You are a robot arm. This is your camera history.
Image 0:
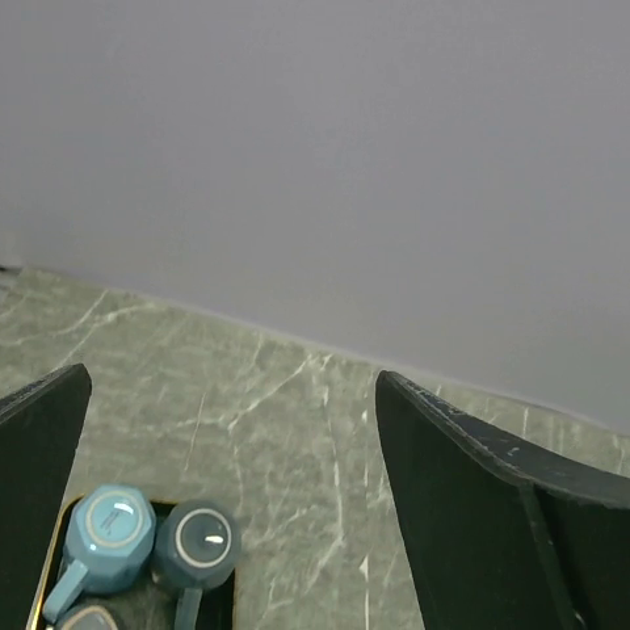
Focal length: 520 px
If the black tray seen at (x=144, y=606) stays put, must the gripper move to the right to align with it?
no
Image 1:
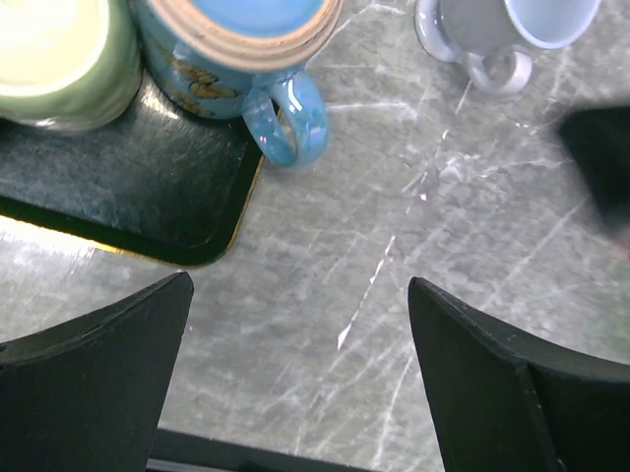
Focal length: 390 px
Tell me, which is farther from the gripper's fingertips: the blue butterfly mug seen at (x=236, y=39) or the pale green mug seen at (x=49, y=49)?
the pale green mug
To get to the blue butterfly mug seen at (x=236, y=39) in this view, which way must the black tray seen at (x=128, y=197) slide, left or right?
right
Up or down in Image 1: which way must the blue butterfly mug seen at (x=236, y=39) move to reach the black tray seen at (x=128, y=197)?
down
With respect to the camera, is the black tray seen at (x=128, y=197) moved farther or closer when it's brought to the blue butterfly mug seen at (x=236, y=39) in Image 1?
closer
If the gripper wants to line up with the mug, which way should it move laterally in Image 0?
left
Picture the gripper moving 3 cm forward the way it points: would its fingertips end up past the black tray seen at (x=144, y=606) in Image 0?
yes
